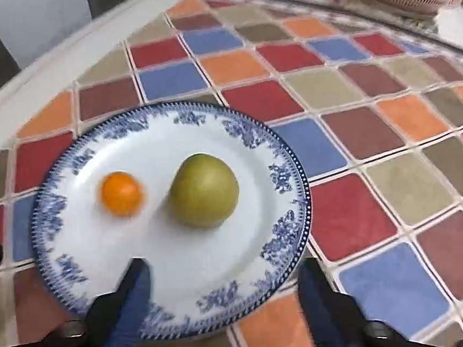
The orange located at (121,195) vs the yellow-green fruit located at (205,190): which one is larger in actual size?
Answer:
yellow-green fruit
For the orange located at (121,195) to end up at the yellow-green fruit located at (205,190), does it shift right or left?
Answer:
right
